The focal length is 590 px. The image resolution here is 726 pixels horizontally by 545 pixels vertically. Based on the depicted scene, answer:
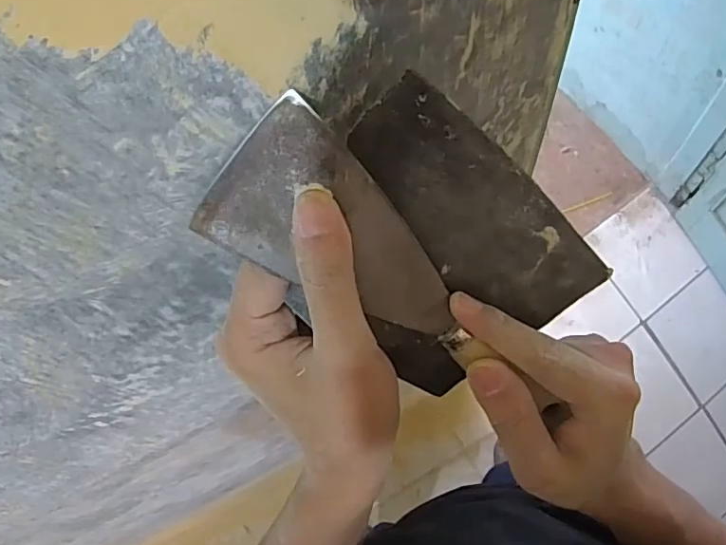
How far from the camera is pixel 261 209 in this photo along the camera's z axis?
0.777 ft

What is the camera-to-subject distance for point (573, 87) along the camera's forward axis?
1923 mm

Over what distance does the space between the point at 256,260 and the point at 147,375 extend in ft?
0.576

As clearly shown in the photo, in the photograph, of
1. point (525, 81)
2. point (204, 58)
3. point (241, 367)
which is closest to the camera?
point (204, 58)

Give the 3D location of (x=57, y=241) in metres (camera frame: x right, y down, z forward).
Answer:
(-0.121, -0.011, 0.210)

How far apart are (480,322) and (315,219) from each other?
84 millimetres

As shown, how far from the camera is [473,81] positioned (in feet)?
0.956

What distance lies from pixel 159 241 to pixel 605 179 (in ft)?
6.423

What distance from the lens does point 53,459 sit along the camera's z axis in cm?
40.7

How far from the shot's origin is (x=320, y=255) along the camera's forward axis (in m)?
0.231

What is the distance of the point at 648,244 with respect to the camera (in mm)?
1569

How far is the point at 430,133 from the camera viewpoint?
24.1 centimetres

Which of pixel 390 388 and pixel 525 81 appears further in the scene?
pixel 525 81

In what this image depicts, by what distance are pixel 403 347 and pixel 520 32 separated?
0.555 ft

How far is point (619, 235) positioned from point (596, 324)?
0.936ft

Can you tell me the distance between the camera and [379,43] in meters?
0.224

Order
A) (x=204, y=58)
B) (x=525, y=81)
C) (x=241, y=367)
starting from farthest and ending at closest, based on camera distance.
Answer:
(x=525, y=81)
(x=241, y=367)
(x=204, y=58)

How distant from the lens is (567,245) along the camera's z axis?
0.261 metres

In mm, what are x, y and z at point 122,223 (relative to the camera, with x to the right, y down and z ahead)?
(-99, -20, 226)

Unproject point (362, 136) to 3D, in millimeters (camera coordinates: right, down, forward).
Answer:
(0, -59, 249)

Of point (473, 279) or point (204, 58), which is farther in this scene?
point (473, 279)

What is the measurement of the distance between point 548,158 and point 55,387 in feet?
6.040
